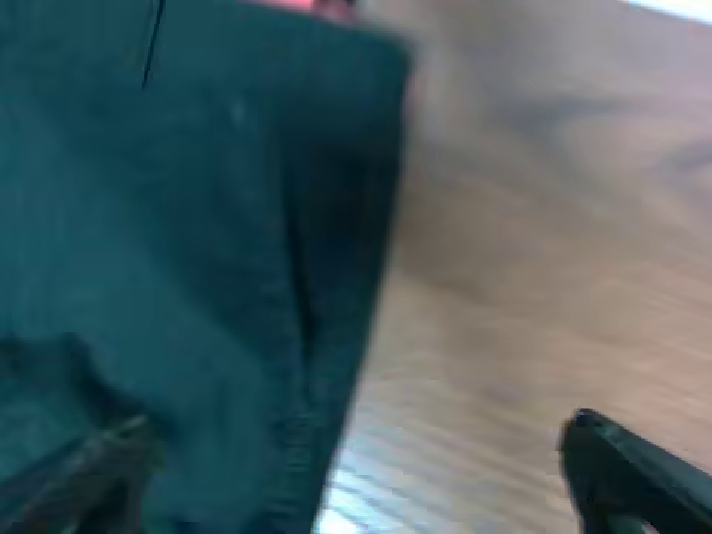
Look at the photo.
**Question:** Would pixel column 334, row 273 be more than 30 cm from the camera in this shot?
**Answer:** No

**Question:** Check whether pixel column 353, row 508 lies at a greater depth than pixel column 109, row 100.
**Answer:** Yes

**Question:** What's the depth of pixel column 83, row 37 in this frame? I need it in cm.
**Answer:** 20.6

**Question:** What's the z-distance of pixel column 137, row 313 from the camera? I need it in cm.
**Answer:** 19.5

